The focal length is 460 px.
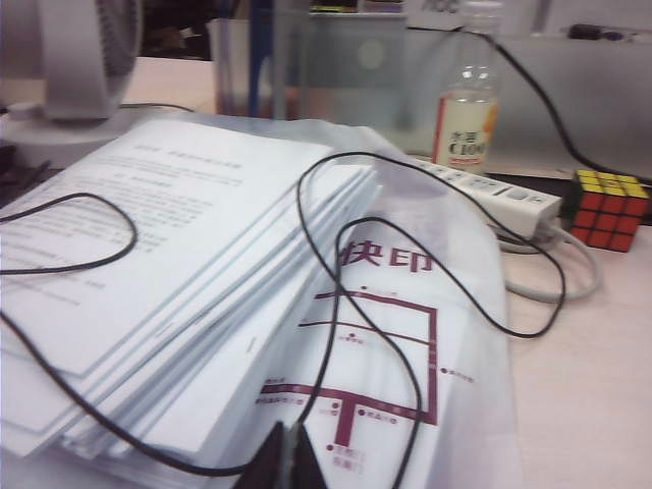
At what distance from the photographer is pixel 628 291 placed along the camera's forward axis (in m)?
0.395

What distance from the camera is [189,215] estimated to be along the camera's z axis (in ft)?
1.041

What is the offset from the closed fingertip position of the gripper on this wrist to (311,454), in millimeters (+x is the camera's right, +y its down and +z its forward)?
(5, 0, -12)

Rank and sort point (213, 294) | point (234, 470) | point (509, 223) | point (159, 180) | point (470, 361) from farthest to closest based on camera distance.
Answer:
point (509, 223) → point (159, 180) → point (470, 361) → point (213, 294) → point (234, 470)

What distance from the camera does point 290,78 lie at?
562 mm

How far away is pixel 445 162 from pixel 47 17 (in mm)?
434

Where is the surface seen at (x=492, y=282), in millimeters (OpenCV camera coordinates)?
(122, 29, 358)

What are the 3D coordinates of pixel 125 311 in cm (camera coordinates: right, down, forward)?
(-10.6, 3.3, 23.5)

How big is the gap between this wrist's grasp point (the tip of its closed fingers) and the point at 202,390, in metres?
0.129

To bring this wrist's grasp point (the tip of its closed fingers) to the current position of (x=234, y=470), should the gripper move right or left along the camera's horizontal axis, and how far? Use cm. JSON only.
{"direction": "left", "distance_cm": 3.3}

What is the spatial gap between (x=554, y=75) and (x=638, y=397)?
420 millimetres

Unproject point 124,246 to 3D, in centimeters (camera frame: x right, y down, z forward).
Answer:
(-12.8, 0.0, 28.3)

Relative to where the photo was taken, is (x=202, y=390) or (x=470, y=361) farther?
(x=470, y=361)

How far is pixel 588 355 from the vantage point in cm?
32.8

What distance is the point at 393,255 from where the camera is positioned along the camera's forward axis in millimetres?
370

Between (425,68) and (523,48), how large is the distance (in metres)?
0.116

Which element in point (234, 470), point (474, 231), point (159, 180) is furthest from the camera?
point (474, 231)

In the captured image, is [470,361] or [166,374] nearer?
[166,374]

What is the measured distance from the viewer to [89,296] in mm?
243

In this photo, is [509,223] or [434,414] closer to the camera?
[434,414]

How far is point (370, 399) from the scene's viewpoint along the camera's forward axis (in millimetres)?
250

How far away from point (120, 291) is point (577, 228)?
0.408m

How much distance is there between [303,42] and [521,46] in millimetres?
262

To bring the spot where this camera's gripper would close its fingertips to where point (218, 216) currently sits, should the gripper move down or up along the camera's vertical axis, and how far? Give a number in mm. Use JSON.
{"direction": "up", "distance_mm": 58}

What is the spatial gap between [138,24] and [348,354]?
0.534 metres

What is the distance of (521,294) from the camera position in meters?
0.385

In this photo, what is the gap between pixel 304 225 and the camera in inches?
11.85
